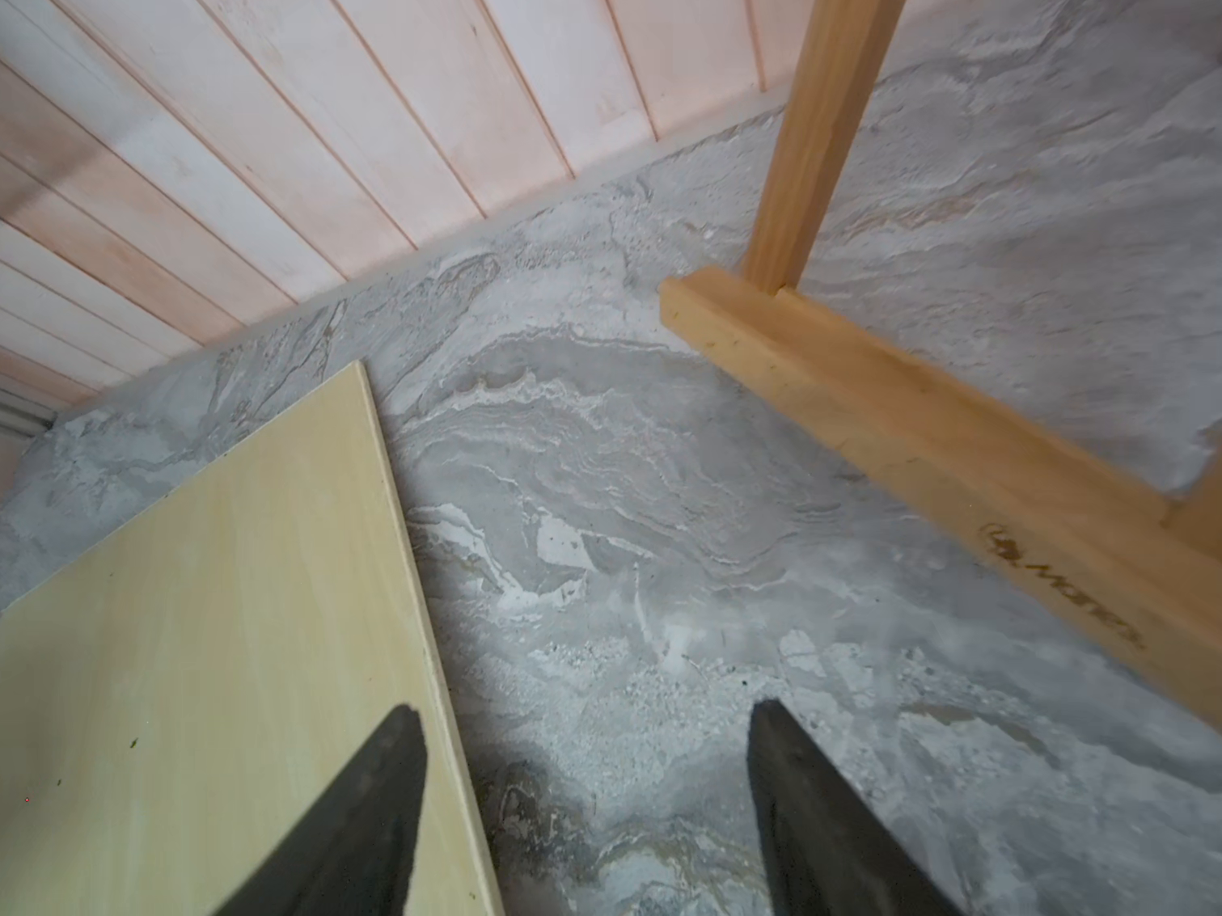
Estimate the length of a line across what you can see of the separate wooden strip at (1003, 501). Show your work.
True size ≈ 3.5 cm
Opposite edges: (970, 549), (1051, 435)
Apparent size = sqrt((1051 - 970)^2 + (549 - 435)^2) = 140 px
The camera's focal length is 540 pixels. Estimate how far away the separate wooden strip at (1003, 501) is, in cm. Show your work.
Depth = focal length * true size / apparent size = 540 * 3.5 / 140 = 13.5 cm
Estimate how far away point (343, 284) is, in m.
0.451
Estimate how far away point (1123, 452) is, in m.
0.179
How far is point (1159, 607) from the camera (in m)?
0.119
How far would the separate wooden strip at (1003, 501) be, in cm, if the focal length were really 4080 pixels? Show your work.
Depth = focal length * true size / apparent size = 4080 * 3.5 / 140 = 102.0 cm
